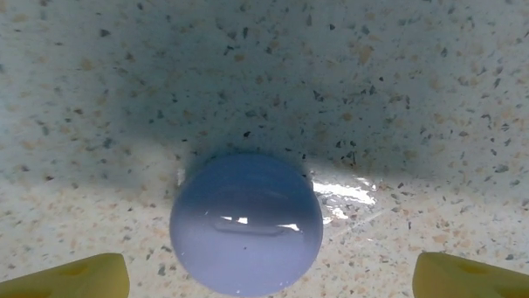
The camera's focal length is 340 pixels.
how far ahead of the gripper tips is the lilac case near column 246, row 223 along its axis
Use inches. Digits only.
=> 0.5
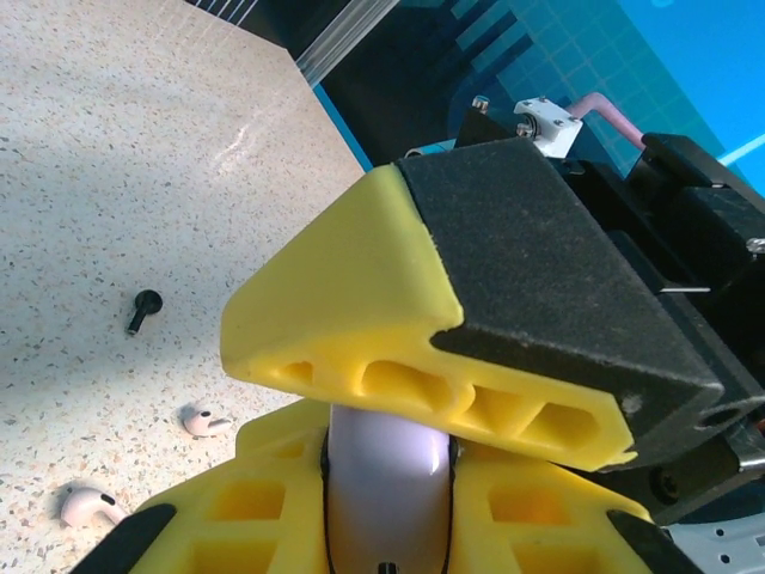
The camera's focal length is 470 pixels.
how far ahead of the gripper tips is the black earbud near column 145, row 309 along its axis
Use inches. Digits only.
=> 7.1
